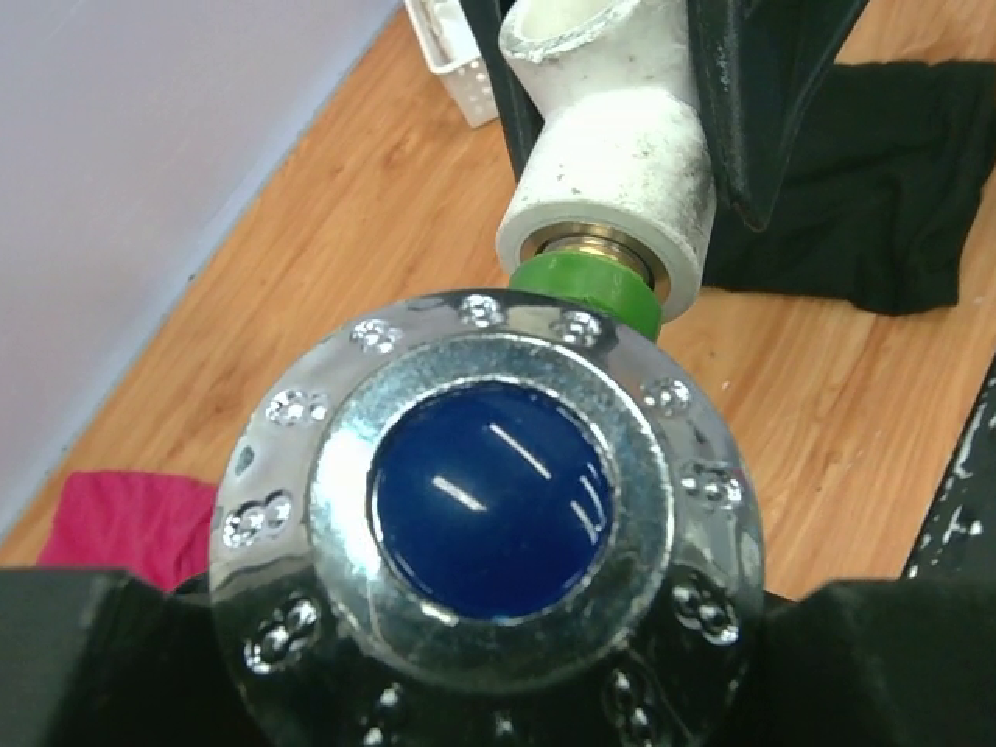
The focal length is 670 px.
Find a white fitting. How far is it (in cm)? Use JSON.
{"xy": [596, 53], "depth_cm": 11.3}
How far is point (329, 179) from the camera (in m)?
0.73
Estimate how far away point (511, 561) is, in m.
0.06
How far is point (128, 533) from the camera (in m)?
0.58
